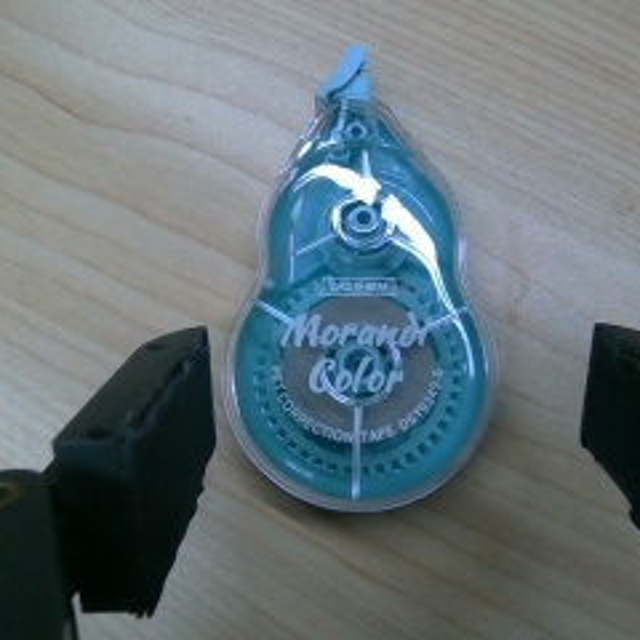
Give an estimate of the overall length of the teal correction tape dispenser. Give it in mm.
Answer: About 72 mm.
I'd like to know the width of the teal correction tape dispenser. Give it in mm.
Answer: 43 mm, roughly.
